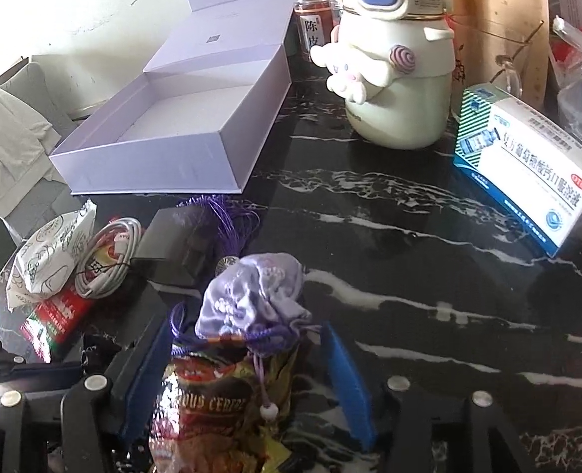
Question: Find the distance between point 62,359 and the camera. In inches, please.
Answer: about 6.4 in

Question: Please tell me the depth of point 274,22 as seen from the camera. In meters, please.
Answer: about 0.366 m

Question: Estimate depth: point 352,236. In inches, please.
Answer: about 8.0 in

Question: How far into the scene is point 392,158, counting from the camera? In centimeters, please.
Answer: about 25.1 cm

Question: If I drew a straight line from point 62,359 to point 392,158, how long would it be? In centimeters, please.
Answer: about 30.8 cm

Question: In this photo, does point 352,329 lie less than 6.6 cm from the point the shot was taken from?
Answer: no

